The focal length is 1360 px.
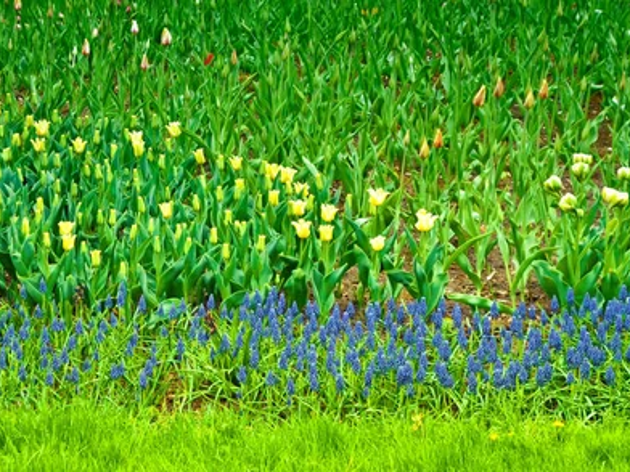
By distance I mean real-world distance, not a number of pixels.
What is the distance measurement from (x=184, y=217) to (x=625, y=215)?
1.77 meters

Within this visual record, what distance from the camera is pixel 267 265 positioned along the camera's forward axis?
16.5 feet

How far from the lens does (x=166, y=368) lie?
4530 millimetres

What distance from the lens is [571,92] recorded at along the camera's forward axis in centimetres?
693

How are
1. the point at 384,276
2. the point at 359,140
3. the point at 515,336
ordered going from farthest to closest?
1. the point at 359,140
2. the point at 384,276
3. the point at 515,336

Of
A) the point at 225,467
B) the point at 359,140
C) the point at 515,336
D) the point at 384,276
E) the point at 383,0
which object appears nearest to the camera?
the point at 225,467

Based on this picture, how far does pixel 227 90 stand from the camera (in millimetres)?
7466

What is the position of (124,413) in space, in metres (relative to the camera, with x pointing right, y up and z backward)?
(-0.60, -0.56, -4.26)

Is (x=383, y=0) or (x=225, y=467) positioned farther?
(x=383, y=0)

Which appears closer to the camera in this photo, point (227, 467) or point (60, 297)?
point (227, 467)

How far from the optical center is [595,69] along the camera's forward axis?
7.53m

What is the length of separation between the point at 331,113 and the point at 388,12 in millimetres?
1840

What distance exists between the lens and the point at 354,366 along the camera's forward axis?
435cm

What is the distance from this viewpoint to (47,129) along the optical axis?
6605mm

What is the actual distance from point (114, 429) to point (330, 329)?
87 centimetres

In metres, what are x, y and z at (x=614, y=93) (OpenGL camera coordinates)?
(1.62, 0.77, -7.40)

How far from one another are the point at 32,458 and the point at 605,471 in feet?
5.31

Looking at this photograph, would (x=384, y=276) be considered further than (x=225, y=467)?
Yes

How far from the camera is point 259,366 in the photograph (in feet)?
14.7

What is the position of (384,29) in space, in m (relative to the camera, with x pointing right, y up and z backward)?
(0.43, 1.26, -8.29)

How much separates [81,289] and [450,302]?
1424mm

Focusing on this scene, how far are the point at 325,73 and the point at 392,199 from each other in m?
1.90

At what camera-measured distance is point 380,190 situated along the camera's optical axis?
5.40 metres
